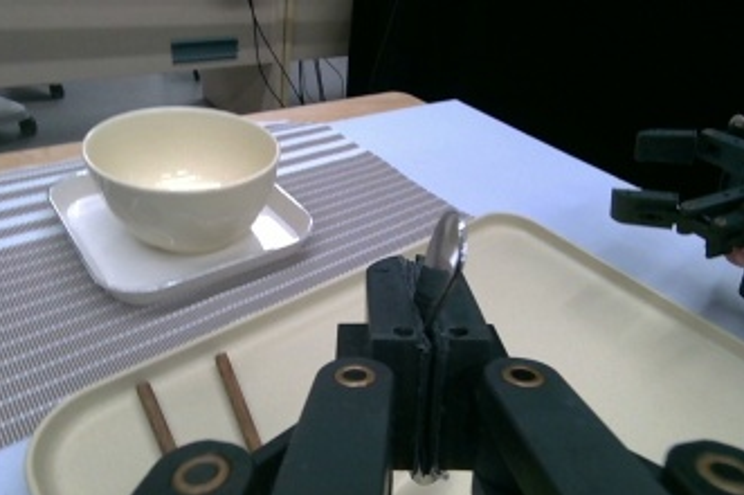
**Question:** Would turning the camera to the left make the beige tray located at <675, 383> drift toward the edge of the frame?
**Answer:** Yes.

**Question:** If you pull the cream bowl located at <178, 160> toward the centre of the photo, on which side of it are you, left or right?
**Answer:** Right.

